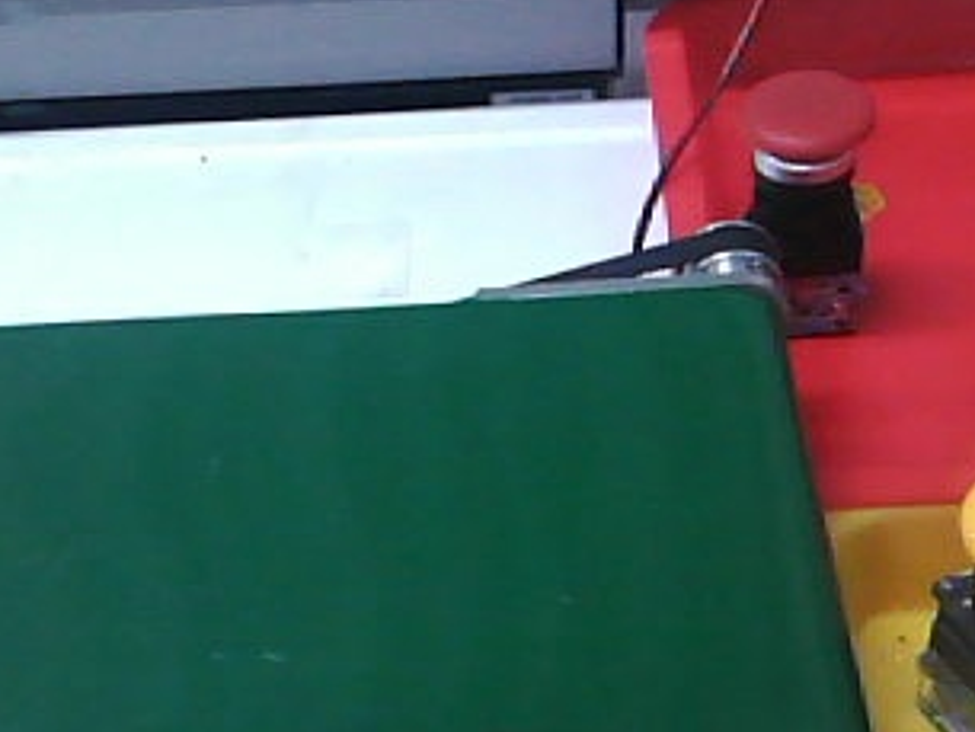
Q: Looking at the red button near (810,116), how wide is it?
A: I'd estimate 3.3 cm.
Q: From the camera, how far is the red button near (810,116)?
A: Its depth is about 43.3 cm.
